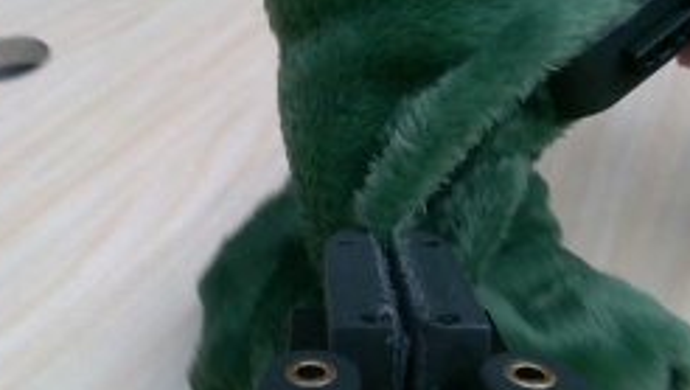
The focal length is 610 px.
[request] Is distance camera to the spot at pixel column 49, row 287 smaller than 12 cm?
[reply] No.
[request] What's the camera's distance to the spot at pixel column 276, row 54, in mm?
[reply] About 358 mm.
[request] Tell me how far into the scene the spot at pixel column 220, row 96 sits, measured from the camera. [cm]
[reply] About 32.4 cm.
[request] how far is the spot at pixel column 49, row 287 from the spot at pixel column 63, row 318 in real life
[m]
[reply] About 0.017 m.
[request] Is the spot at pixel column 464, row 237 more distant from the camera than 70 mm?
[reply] Yes.
